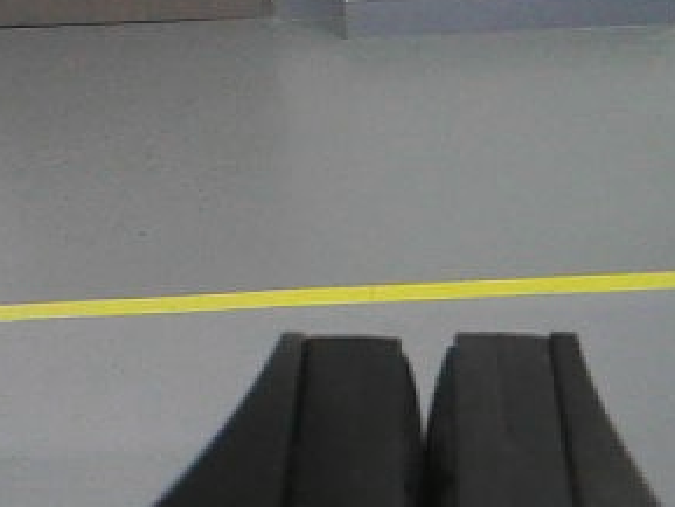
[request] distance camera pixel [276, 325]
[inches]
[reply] 73.5 inches
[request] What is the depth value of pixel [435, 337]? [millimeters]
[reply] 1814 millimeters
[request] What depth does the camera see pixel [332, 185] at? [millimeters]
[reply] 2344 millimeters
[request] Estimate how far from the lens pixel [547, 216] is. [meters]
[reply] 2.148 meters
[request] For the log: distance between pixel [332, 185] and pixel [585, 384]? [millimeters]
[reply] 2223 millimeters
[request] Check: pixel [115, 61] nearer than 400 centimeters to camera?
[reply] yes
